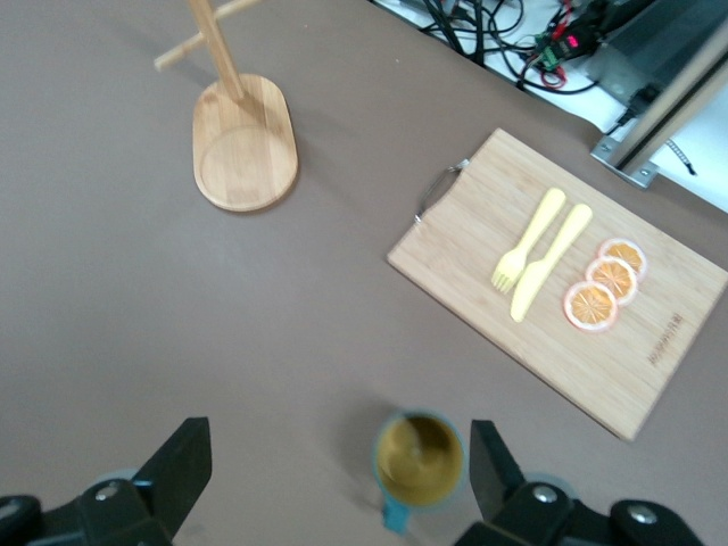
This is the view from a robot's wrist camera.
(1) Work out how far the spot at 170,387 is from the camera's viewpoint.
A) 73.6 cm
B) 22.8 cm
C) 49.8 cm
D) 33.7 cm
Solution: C) 49.8 cm
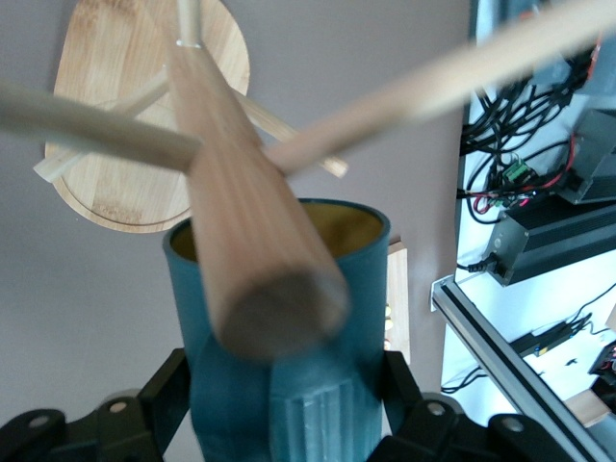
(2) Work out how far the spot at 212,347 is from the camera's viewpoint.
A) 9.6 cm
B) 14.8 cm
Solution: A) 9.6 cm
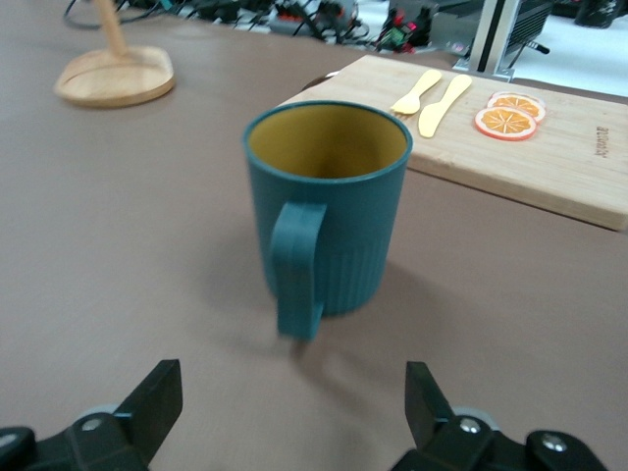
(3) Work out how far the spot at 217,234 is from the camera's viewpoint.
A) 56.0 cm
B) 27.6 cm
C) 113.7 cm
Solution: B) 27.6 cm
